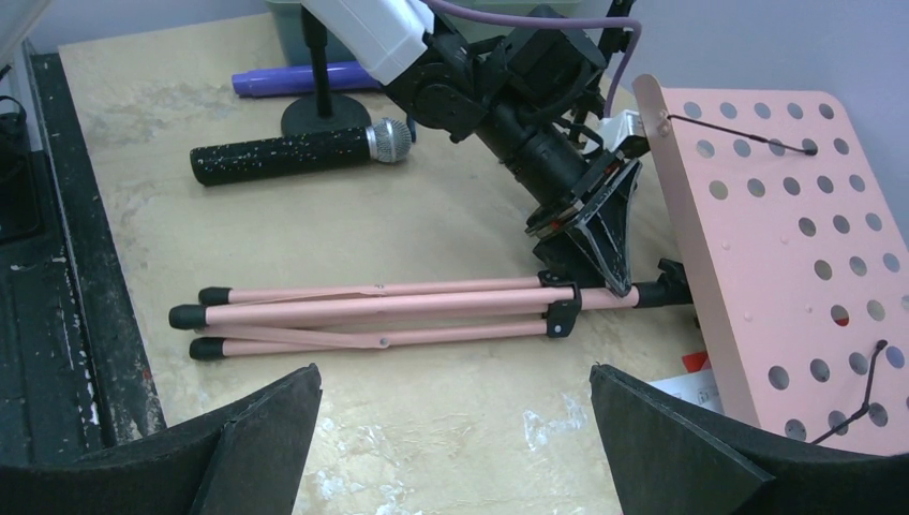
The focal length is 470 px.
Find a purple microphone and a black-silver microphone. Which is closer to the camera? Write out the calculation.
Purple microphone: at (279, 81), depth: about 59.2 cm
Black-silver microphone: at (319, 150), depth: about 51.2 cm
Compare the depths: 51.2 < 59.2
Answer: black-silver microphone
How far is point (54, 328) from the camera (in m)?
0.39
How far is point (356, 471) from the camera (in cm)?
34.7
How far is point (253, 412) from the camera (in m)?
0.10
